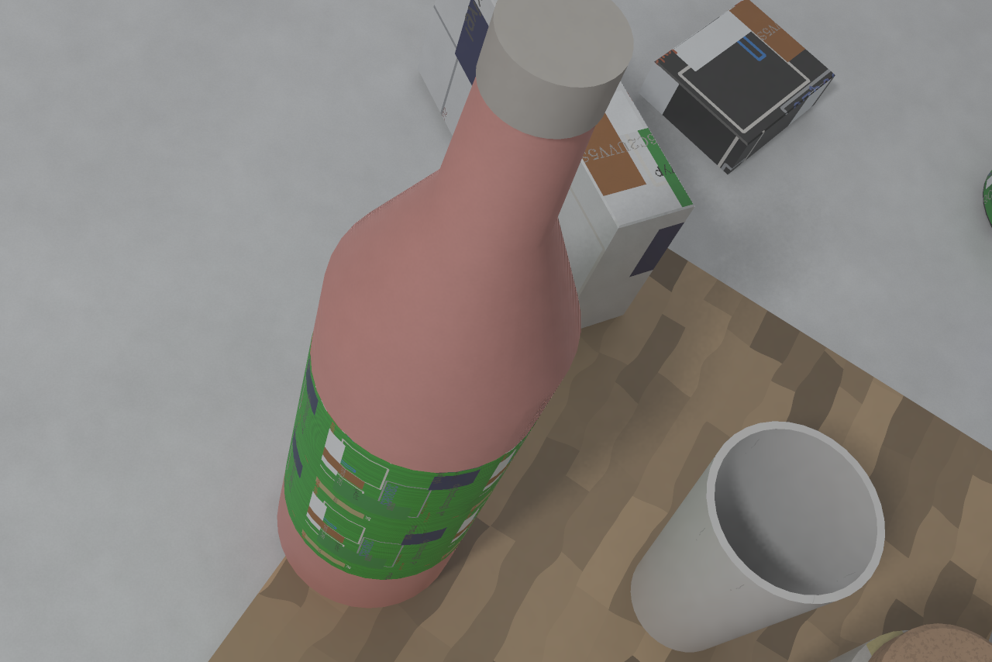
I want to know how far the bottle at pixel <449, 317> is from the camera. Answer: 30.3 cm.
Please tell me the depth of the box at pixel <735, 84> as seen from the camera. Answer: 63.5 cm.
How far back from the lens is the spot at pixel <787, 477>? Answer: 46.1 cm.
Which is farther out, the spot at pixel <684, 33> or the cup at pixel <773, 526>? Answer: The spot at pixel <684, 33>.
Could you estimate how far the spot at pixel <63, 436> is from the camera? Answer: 49.0 cm.
